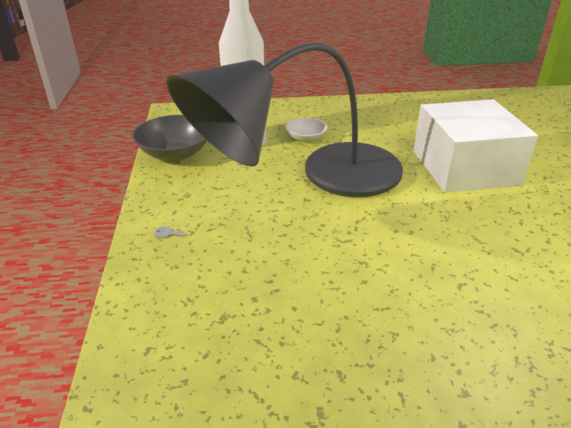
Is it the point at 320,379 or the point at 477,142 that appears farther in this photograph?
the point at 477,142

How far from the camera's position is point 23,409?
1.280 metres

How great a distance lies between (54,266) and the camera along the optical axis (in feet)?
5.653

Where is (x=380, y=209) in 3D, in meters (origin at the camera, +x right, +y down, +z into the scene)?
(0.146, -0.007, 0.783)

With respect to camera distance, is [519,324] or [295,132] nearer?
[519,324]

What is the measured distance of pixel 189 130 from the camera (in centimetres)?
96.4

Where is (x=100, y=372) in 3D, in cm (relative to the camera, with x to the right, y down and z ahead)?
(-19.7, 16.9, 54.0)

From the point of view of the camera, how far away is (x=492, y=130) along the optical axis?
0.797m

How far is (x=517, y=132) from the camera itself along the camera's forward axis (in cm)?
79.1

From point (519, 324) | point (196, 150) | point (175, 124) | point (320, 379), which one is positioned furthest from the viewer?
point (175, 124)

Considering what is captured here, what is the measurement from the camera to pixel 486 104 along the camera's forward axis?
2.879ft

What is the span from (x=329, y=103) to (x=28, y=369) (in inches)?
42.11

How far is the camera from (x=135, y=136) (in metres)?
0.907

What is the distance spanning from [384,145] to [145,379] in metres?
0.615

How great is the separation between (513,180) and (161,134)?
0.626 meters

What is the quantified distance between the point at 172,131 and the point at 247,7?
0.274 metres

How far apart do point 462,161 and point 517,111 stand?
379 mm

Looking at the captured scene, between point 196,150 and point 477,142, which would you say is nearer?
point 477,142

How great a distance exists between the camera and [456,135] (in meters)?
0.784

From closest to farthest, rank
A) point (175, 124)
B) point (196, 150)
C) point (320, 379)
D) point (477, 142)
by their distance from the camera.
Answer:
1. point (320, 379)
2. point (477, 142)
3. point (196, 150)
4. point (175, 124)

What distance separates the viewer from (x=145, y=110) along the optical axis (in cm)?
276.1

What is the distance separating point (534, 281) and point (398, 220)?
20.1 centimetres

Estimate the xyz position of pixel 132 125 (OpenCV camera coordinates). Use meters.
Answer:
(-0.785, -0.452, 2.604)
